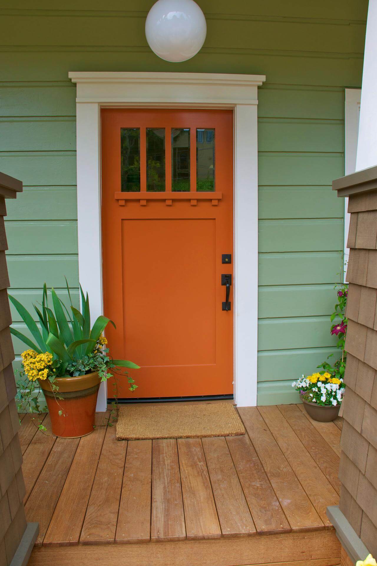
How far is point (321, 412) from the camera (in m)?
2.51
